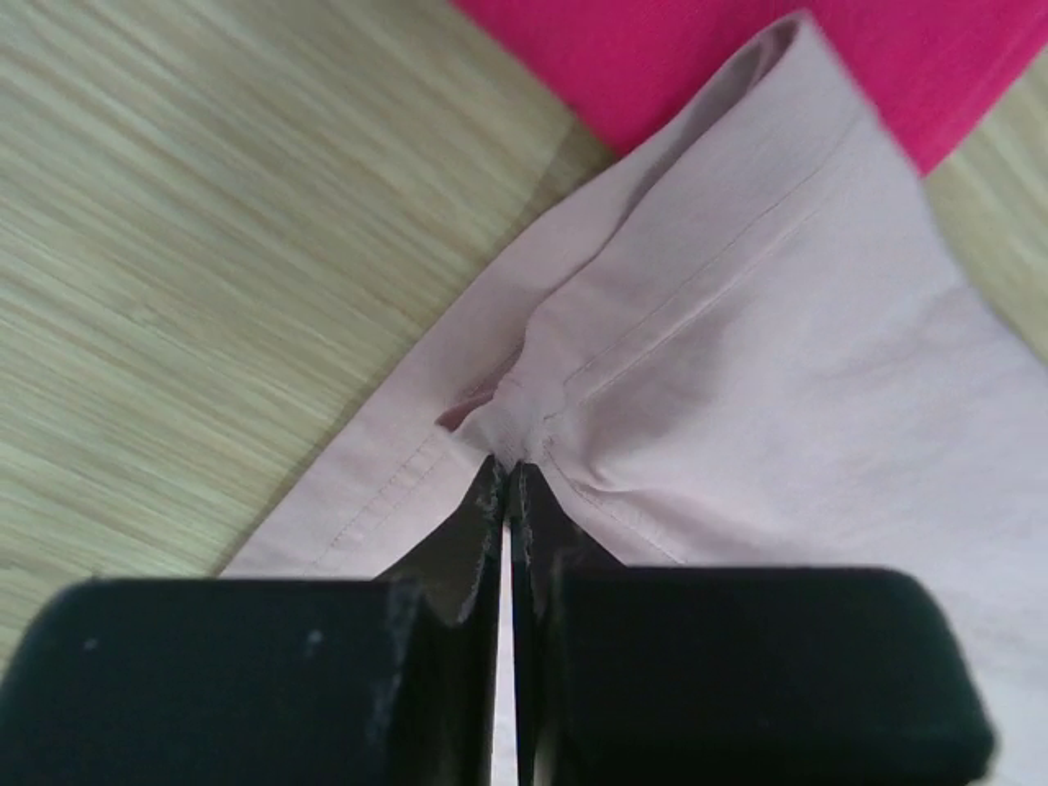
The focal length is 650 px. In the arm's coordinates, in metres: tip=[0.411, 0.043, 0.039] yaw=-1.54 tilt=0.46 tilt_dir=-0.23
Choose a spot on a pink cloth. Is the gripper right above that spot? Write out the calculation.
Pink cloth: pixel (740, 352)
Going straight down, the gripper lands at: (502, 433)
Offset right in the picture ≈ 0.060 m
Offset up in the picture ≈ 0.021 m
Picture right, in the arm's axes = (cos(yaw), sin(yaw)) = (cos(-1.54), sin(-1.54)) = (0.031, -1.000)
Picture up, in the arm's axes = (-sin(yaw), cos(yaw)) = (1.000, 0.031)
Move = offset right × picture right + offset up × picture up = 0.060 × (0.031, -1.000) + 0.021 × (1.000, 0.031) = (0.023, -0.059) m
Target = tip + move = (0.411, 0.043) + (0.023, -0.059) = (0.434, -0.016) m
Distance to move = √(0.023² + (-0.059)²) = 0.063 m
Lined up (within 0.02 m)? 0.063 ≥ 0.02, so no
